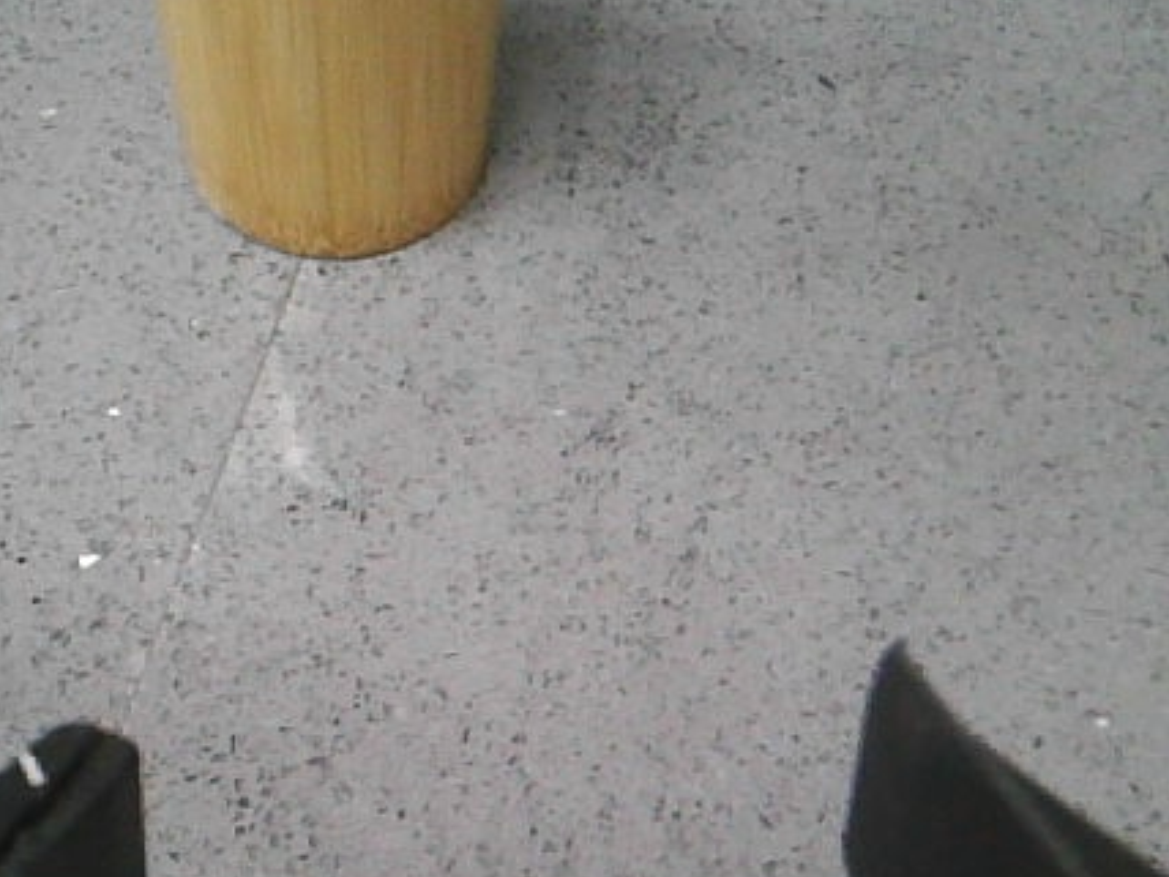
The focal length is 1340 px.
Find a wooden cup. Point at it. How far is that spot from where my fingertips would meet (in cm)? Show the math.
Where the fingertips would meet: pixel (498, 810), depth ≈ 11.7 cm
Wooden cup: pixel (320, 23), depth ≈ 27.5 cm
Ahead = object depth - fingertip depth = 27.5 - 11.7 = 15.8 cm
Right of the fingertips ≈ -3.2 cm
Down from the fingertips ≈ -11.7 cm
Distance = √(ahead² + right² + down²) = √(15.8² + (-3.2)² + (-11.7)²) = 19.9 cm
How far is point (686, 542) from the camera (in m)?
0.305
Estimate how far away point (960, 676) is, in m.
0.291
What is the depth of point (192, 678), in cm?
28.4
